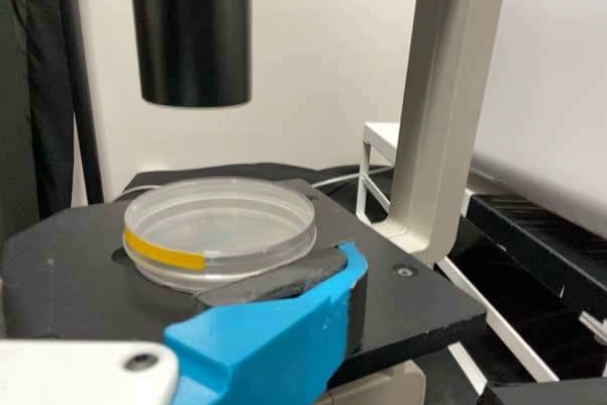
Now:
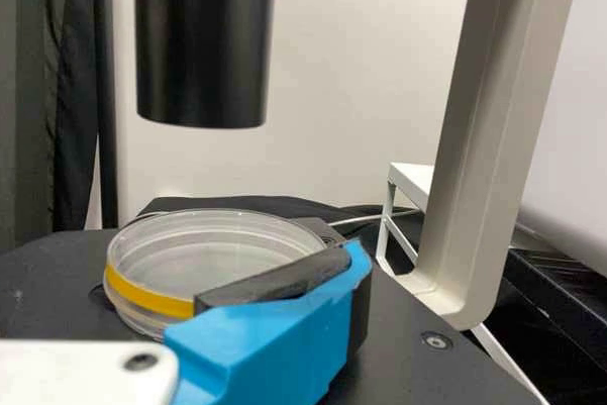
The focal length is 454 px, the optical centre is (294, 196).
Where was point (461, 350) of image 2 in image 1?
[424, 276]
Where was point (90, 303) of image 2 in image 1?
[111, 264]
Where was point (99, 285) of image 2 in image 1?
[120, 248]
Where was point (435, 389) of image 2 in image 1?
[404, 306]
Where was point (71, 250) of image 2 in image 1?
[84, 222]
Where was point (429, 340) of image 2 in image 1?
[399, 271]
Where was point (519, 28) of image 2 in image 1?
[463, 1]
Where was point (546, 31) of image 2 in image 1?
[486, 2]
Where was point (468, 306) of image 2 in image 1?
[432, 243]
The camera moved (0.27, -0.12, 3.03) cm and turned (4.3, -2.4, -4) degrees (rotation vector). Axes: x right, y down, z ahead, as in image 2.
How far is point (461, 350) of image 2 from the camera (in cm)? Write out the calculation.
In image 1: (424, 276)
Lens distortion: small
With the camera's turn undone = (424, 276) rotated by (-4.3, 2.4, 4) degrees = (440, 323)
Disparity in y = 323 - 350 = -27 px
Pixels from centre = 323 - 196 = 127 px
Depth = (focal length · move down - pixels from centre · move ahead) / disparity = (454 · (-0.12) - 127 · 3.03) / (-27) = (-54.48 - 384.81) / (-27) = -439.29 / (-27) = 16.3 cm
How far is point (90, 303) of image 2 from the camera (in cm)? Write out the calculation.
In image 1: (111, 264)
Lens distortion: small
With the camera's turn undone = (111, 264) rotated by (-4.3, 2.4, 4) degrees = (125, 286)
Disparity in x = 125 - 90 = 35 px
Pixels from centre = 125 - 294 = -169 px
Depth = (focal length · move right - pixels from centre · move ahead) / disparity = (454 · 0.27 - (-169) · 3.03) / 35 = (122.58 - (-512.07)) / 35 = 634.65 / 35 = 18.1 cm
